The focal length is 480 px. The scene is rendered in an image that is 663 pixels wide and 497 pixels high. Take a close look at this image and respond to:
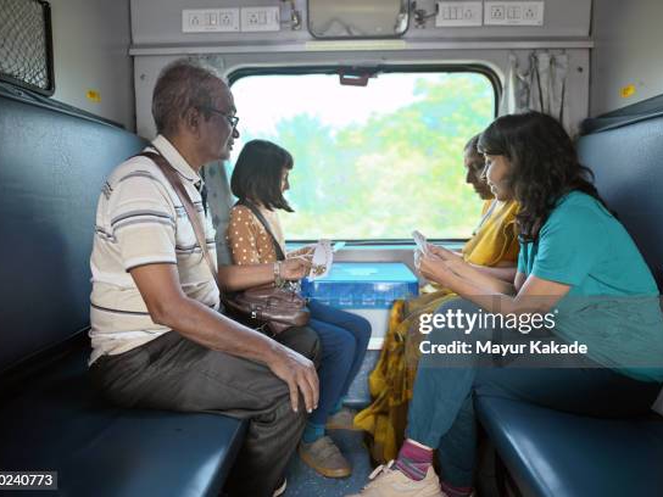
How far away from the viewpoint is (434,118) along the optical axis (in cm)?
295

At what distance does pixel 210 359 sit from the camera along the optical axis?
147cm

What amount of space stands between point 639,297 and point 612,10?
178 cm

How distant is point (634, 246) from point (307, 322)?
4.34 ft

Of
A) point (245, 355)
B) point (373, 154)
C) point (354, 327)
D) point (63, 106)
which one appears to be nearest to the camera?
point (245, 355)

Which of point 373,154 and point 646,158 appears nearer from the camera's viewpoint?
point 646,158

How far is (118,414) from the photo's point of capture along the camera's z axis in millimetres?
1412

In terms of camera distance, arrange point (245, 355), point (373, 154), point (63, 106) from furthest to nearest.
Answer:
1. point (373, 154)
2. point (63, 106)
3. point (245, 355)

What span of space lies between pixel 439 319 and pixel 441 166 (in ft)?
4.46

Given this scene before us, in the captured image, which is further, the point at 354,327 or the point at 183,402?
the point at 354,327

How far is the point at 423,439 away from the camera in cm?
167

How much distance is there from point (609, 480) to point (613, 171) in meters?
1.55

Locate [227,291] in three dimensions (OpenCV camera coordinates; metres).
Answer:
(-0.47, 0.19, 2.15)

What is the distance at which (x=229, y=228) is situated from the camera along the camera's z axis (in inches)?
88.8

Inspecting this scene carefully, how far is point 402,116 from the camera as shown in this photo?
2.95 m

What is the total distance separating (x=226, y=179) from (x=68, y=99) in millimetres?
895

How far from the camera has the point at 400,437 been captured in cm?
217

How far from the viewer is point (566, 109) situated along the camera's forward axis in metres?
2.67

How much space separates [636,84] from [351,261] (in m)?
1.73

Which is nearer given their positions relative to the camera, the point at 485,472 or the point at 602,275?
the point at 602,275

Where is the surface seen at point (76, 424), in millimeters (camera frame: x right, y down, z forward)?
(-716, 494, 1352)

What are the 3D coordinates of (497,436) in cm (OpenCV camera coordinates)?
(50, 57, 144)

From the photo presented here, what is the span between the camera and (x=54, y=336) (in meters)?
1.75
